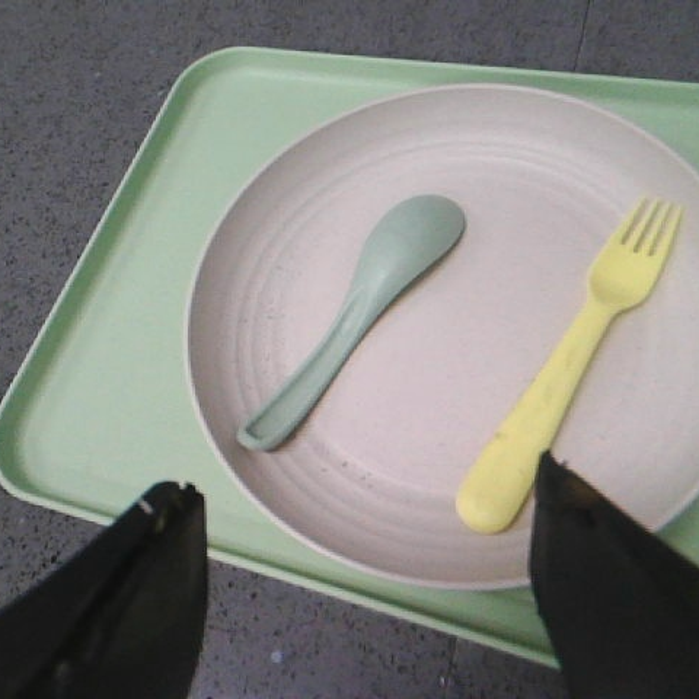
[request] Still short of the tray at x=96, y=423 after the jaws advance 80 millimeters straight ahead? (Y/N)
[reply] Y
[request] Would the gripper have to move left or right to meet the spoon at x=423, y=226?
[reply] right
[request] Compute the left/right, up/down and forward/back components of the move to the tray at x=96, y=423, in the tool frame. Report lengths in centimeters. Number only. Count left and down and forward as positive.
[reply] (11.8, 8.0, 18.9)
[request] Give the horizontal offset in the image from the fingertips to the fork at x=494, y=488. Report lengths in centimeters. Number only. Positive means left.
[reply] -5.0
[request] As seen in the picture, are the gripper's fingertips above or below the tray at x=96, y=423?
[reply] below
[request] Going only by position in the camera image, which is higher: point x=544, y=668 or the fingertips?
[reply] the fingertips
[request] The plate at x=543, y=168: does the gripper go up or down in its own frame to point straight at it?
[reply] up
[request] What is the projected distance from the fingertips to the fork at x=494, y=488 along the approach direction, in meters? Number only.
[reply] 0.134
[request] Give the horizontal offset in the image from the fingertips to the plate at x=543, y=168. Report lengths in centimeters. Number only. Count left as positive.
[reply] -8.6
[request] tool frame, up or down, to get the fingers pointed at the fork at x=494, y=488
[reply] down
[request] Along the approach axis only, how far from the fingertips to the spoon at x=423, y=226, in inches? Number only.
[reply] 8.7
